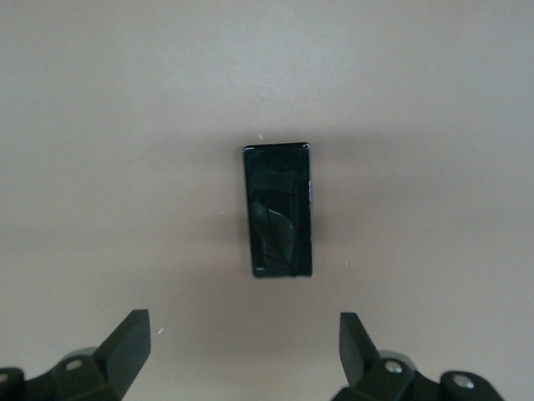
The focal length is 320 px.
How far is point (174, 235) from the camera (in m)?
0.385
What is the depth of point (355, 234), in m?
0.381
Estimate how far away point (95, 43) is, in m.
0.327
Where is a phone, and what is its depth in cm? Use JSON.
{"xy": [277, 169], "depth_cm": 35.3}
